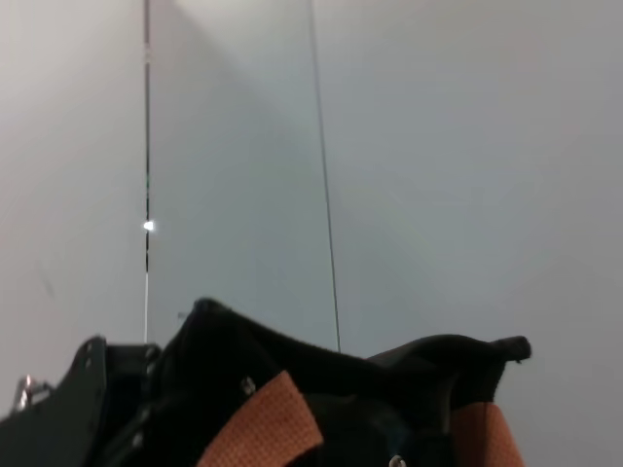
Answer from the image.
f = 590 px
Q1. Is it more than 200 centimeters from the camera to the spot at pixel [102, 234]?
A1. No

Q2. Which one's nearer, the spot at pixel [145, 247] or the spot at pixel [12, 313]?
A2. The spot at pixel [12, 313]

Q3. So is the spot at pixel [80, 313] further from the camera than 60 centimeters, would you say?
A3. Yes

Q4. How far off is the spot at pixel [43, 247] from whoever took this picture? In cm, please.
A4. 87.7 centimeters

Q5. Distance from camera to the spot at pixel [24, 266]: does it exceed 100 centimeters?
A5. No

